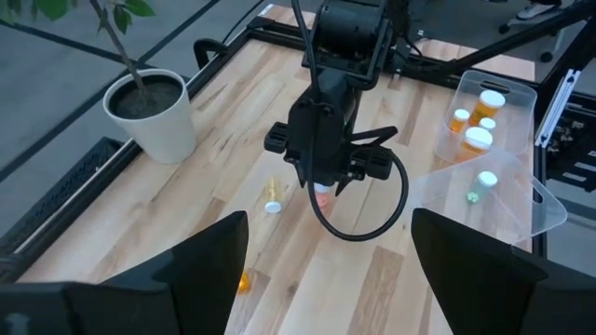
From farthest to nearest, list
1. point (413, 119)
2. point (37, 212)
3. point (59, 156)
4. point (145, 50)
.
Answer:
point (145, 50), point (59, 156), point (37, 212), point (413, 119)

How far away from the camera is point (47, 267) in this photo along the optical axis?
1.565 ft

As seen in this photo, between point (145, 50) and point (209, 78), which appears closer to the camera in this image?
point (209, 78)

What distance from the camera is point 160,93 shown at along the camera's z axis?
0.535 metres

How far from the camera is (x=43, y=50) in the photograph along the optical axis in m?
2.330

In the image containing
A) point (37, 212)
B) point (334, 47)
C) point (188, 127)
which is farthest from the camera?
point (37, 212)

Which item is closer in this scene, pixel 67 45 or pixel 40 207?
pixel 40 207

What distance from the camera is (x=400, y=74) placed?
2.417 feet

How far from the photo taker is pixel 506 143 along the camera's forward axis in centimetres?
61.0

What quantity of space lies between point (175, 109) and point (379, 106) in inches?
16.87

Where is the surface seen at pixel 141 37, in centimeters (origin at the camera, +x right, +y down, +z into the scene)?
(-129.6, -107.9, 242.5)

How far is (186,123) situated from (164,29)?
2.401 m

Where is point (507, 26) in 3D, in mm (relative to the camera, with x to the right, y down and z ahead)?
(1510, -1057, 2187)

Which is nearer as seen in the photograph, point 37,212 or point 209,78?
point 209,78

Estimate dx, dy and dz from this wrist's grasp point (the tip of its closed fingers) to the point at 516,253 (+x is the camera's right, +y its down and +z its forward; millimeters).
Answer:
(40, 0, -40)

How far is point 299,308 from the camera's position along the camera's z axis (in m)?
0.440

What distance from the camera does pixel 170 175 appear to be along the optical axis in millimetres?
579

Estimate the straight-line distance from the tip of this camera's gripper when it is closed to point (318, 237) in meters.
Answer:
0.405

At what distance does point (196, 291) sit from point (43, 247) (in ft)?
1.931

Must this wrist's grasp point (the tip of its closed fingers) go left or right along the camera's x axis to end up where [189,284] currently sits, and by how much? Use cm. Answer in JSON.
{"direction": "left", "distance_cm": 3.4}

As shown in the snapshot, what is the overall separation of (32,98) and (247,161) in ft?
7.350

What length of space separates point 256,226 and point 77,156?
5.548 ft

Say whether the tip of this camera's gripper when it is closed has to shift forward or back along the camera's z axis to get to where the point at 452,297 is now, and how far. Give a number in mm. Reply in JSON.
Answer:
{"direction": "back", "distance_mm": 27}

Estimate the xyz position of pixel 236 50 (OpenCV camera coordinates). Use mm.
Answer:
(-174, -321, 804)

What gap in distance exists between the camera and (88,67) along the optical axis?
2190 mm

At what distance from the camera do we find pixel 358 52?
324mm

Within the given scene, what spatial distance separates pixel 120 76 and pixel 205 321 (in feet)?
8.207
